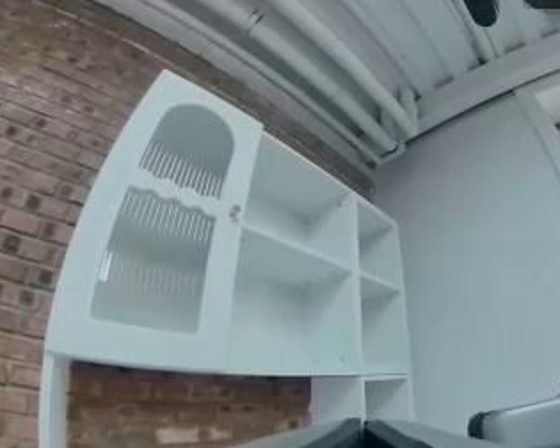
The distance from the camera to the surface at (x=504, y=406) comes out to 63 cm.
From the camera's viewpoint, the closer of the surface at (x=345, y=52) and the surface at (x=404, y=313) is the surface at (x=404, y=313).
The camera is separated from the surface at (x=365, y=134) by 154 cm.
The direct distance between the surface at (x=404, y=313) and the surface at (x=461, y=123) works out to 127 cm.
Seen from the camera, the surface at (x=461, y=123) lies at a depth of 141 cm.
